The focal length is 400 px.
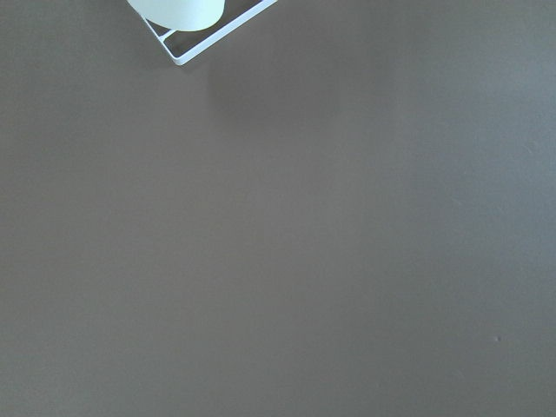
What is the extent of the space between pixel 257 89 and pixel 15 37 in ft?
0.765

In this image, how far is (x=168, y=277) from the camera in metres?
0.371

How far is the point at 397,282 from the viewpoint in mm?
382

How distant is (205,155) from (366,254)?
178 millimetres

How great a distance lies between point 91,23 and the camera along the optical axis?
1.257 ft

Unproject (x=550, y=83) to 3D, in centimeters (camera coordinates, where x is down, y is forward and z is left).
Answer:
(-12.8, 40.5, -27.4)

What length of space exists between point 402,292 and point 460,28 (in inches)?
10.57

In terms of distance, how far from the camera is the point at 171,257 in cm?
37.2

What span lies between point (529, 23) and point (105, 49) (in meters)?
0.422

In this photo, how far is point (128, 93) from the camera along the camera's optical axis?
1.248 ft

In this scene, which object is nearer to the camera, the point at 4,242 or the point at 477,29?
the point at 4,242

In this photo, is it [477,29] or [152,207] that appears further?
[477,29]

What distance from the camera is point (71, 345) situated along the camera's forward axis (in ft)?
1.188

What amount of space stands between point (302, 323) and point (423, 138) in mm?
212

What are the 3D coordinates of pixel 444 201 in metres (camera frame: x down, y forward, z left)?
(-0.009, 0.390, -0.160)

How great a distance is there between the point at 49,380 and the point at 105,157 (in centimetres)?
20.7

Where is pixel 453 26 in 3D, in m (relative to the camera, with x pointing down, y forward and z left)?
(-0.184, 0.402, -0.174)

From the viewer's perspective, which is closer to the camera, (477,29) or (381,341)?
(381,341)

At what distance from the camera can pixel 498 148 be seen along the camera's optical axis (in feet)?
1.302

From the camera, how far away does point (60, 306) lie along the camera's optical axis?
36.4cm

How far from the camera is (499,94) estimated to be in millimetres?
401
